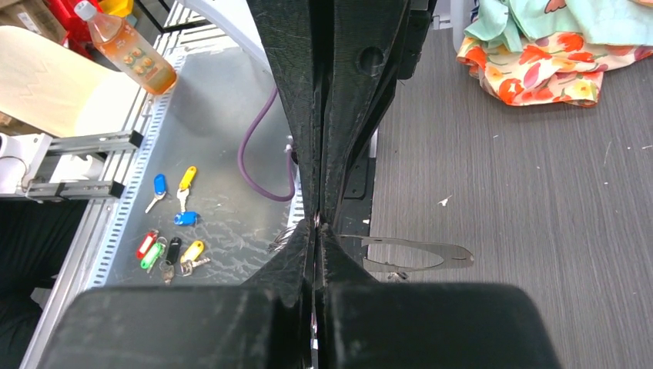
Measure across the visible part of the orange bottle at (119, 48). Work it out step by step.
Actual span ≈ 7.5 cm
Edge pixels: (109, 59), (137, 32)
Apparent span = √((137 - 109)² + (59 - 32)²) = 39 px
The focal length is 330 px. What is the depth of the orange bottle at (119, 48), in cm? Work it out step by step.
Distance = focal length · actual span / apparent span = 330 · 7.5 / 39 = 63.5 cm
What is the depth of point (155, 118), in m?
0.718
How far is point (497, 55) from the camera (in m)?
0.455
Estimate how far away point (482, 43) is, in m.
0.462
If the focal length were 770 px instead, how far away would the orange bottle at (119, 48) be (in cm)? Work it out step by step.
Distance = focal length · actual span / apparent span = 770 · 7.5 / 39 = 148.1 cm
